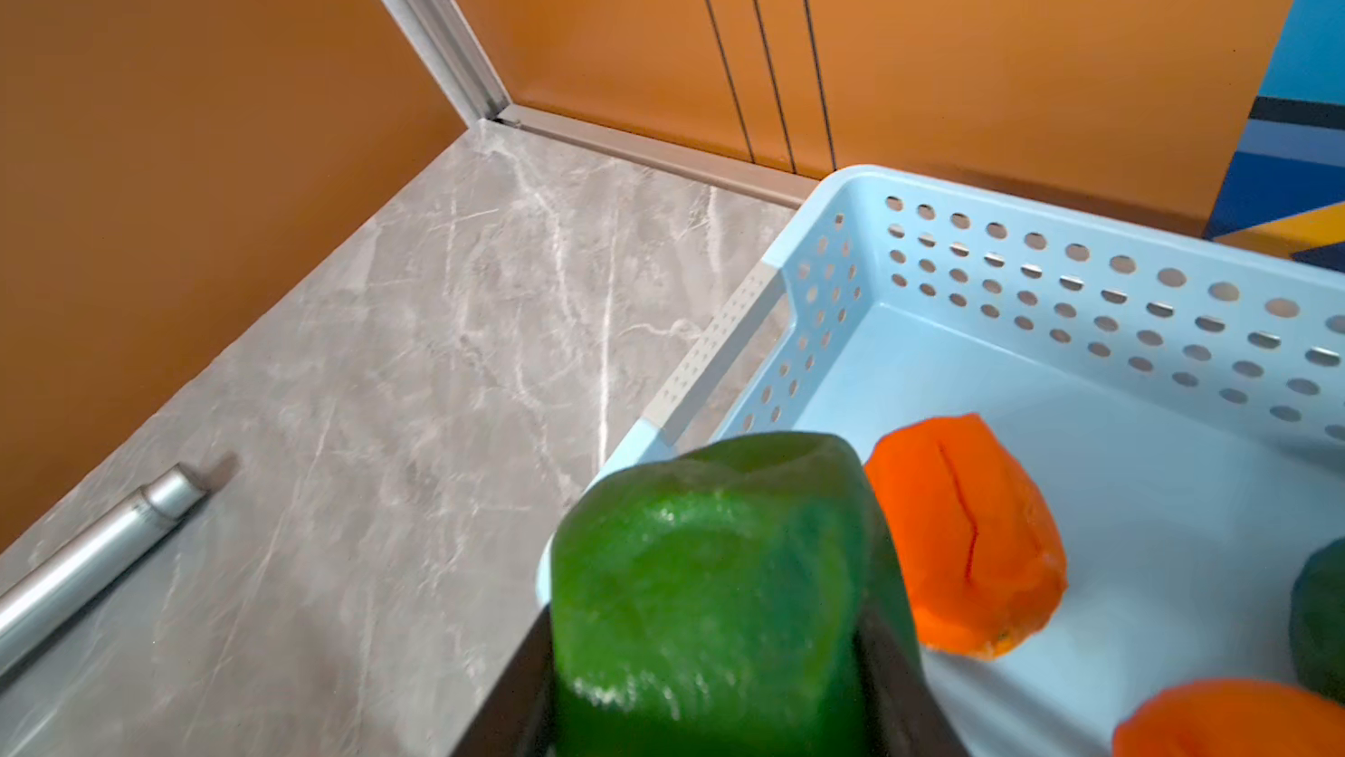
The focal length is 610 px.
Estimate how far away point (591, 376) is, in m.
0.362
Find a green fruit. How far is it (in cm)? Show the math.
Pixel: (721, 559)
Edge pixels: (554, 639), (914, 636)
Size in the image = sqrt((914 - 554)**2 + (639 - 636)**2) = 360 px
True size ~ 5.0 cm
Depth = focal length * true size / size in the image = 610 * 5.0 / 360 = 8.5 cm
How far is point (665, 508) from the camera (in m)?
0.084
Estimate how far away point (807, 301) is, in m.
0.278
